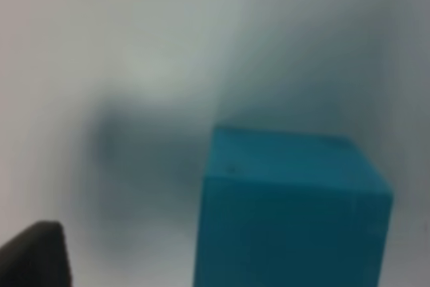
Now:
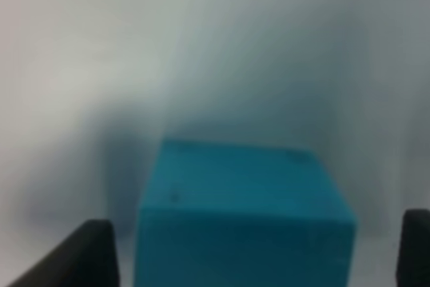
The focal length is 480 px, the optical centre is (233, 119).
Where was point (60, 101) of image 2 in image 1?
[122, 92]
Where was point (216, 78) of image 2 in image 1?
[259, 71]
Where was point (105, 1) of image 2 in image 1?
[163, 3]
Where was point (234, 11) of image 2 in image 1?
[277, 11]
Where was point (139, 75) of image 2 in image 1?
[191, 68]
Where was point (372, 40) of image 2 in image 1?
[403, 36]
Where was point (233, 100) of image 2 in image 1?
[275, 91]
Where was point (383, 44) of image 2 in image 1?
[413, 39]
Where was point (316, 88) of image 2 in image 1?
[350, 80]
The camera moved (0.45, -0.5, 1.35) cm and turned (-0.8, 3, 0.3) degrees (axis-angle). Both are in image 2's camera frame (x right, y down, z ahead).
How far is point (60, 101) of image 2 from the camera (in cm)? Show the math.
Same point in image 1: (122, 92)
Lens distortion: small
Corrected for the turn = (122, 92) rotated by (0.8, -3, -0.3) degrees = (95, 86)
Disparity in x = 95 - 60 = 35 px
Pixels from centre = 95 - 233 = -138 px
Depth = (focal length * move right - pixels from centre * move ahead) / disparity = (480 * 0.45 - (-138) * 1.35) / 35 = (216 - (-186.3)) / 35 = 402.3 / 35 = 11.5 cm
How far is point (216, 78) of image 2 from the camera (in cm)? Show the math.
Same point in image 1: (259, 71)
Lens distortion: small
Corrected for the turn = (259, 71) rotated by (0.8, -3, -0.3) degrees = (234, 64)
Disparity in x = 234 - 216 = 18 px
Pixels from centre = 234 - 233 = 1 px
Depth = (focal length * move right - pixels from centre * move ahead) / disparity = (480 * 0.45 - 1 * 1.35) / 18 = (216 - 1.35) / 18 = 214.65 / 18 = 11.9 cm
